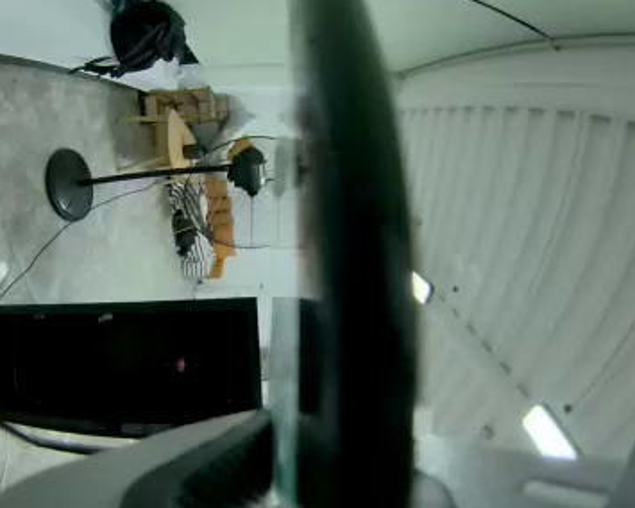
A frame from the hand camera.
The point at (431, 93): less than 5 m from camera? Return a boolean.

True

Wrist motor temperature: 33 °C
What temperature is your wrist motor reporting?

My wrist motor is reporting 33 °C.

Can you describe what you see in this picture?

It is a sideways view of a white-walled room with a grey floor, a black stand with a round base, wooden furniture, a striped cloth, a large dark screen-like panel, bright ceiling lights, and a blurry dark object close to the camera.

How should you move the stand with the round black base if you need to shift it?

Grip it firmly by the pole, keep it upright and move it slowly so the cables don't get pulled.

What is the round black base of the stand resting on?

The round black base is resting on the grey floor.

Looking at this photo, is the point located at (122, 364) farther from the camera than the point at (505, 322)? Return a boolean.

False

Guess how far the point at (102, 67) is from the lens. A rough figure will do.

1.1 m.

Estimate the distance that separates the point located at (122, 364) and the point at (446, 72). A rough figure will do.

3.0 m.

